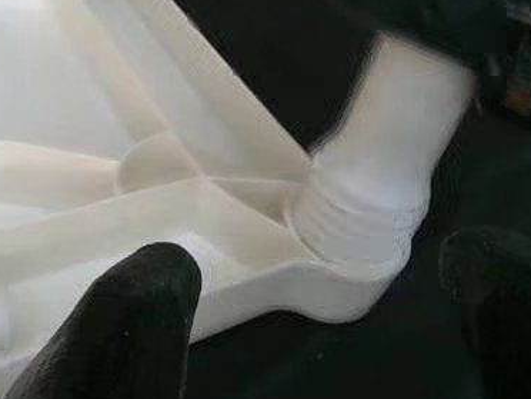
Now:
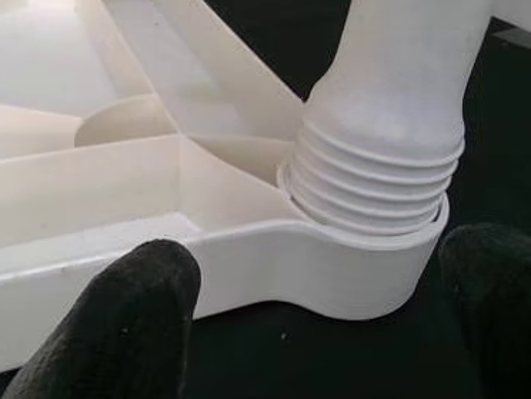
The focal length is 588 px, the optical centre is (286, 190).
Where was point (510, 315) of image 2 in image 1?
on the gripper
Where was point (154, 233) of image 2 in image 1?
hidden
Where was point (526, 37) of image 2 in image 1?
hidden
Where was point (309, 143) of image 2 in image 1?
[312, 194]
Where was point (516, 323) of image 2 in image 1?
on the gripper
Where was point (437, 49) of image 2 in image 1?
[423, 142]
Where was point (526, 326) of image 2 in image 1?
on the gripper
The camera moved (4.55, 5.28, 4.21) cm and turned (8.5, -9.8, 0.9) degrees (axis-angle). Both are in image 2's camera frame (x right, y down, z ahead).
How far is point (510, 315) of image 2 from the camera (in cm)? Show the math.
In image 1: it moves with the camera, so can't triangulate
Depth ≈ 7.9 cm
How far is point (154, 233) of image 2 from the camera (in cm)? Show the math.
In image 1: hidden, so can't triangulate
Depth ≈ 22.6 cm
